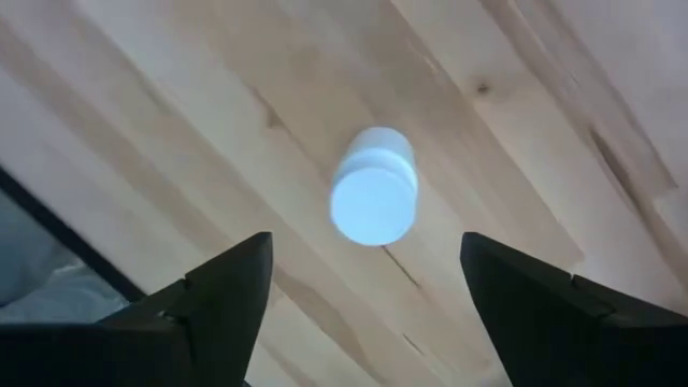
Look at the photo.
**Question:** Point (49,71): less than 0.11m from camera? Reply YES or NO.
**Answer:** NO

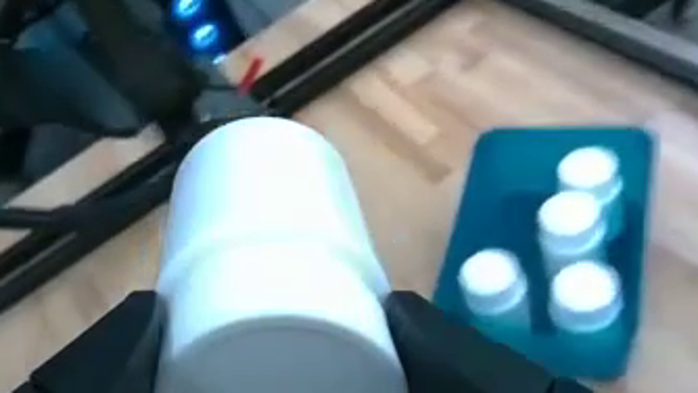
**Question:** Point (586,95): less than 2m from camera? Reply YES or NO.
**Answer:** YES

